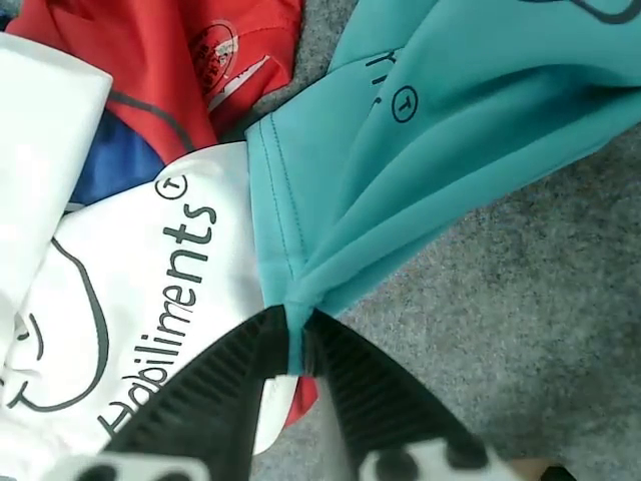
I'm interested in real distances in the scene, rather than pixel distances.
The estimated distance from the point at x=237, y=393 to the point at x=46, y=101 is 11.6 centimeters.
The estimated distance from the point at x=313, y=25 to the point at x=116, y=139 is 10.0 centimeters.
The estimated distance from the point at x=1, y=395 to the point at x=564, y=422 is 26.7 centimeters.
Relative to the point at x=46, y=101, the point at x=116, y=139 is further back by 2.5 centimeters.
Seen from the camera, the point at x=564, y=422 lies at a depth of 23.9 centimeters.
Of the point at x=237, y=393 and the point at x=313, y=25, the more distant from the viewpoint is the point at x=313, y=25.
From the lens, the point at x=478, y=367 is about 23.6 centimeters away.
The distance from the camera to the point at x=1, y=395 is 18.5 centimeters.
